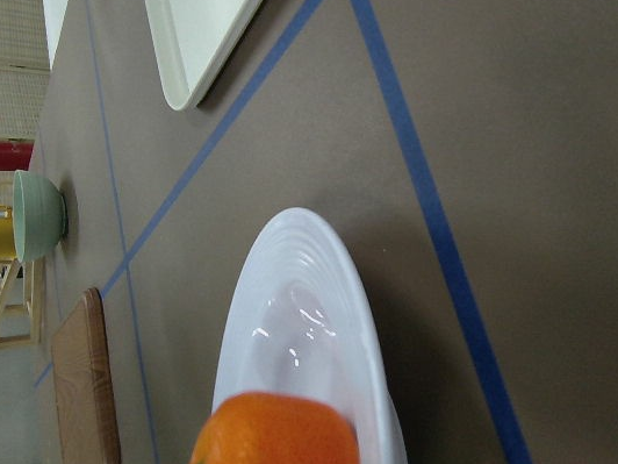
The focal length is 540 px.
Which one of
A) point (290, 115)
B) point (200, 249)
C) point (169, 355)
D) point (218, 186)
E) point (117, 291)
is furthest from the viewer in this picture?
point (117, 291)

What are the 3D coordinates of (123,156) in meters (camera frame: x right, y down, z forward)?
(-0.183, -0.075, 0.535)

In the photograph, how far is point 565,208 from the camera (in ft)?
0.514

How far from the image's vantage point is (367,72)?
0.226 metres

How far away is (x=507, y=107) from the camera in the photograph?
0.559 ft

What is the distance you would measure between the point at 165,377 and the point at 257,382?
0.220 metres

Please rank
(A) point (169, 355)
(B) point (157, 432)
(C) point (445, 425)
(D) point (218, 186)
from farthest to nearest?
(B) point (157, 432)
(A) point (169, 355)
(D) point (218, 186)
(C) point (445, 425)

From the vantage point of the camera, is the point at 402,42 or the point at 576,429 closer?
the point at 576,429

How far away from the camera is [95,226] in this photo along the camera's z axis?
648 millimetres

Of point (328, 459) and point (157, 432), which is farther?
point (157, 432)

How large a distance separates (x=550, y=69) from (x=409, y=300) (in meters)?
0.100

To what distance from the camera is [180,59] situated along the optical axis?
38.7 centimetres

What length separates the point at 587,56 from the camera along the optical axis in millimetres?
148

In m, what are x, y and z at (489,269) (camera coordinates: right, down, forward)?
(0.061, 0.013, 0.180)

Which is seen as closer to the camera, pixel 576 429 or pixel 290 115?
pixel 576 429

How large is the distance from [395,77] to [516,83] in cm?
5.7

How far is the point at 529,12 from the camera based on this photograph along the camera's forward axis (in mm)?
162

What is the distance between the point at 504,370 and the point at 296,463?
0.075 meters

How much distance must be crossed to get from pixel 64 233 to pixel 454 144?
74.7cm

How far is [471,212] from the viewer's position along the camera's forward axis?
0.608ft

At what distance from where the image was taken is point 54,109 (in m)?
0.843

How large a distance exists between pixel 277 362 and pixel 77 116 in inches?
22.26

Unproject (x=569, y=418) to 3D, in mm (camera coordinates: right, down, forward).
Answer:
(78, 56, 159)
